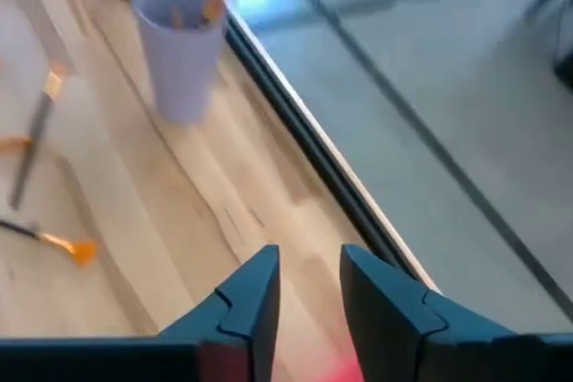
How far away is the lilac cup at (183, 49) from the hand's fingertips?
Around 263 millimeters to the lilac cup at (183, 49).
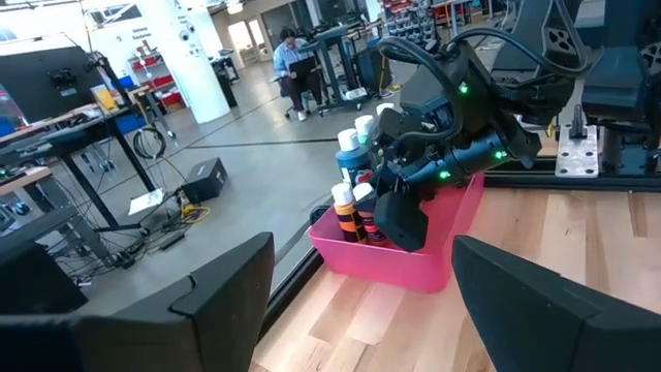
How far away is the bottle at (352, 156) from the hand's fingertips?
Around 365 millimeters to the bottle at (352, 156).
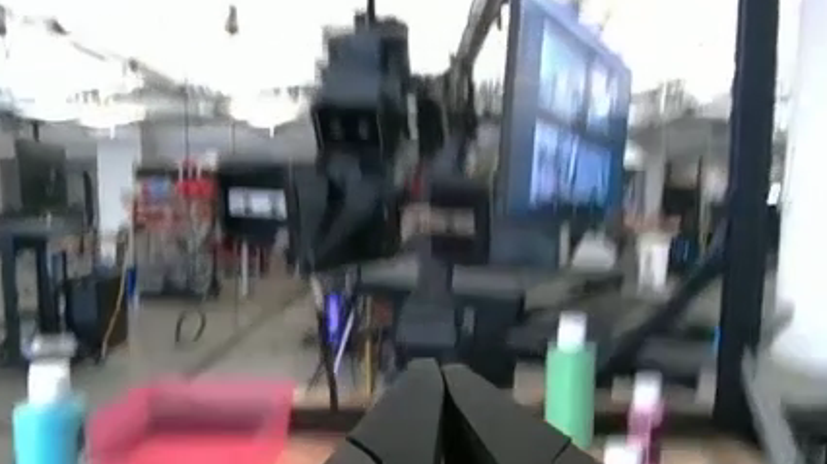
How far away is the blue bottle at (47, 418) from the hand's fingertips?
Around 423 millimeters to the blue bottle at (47, 418).
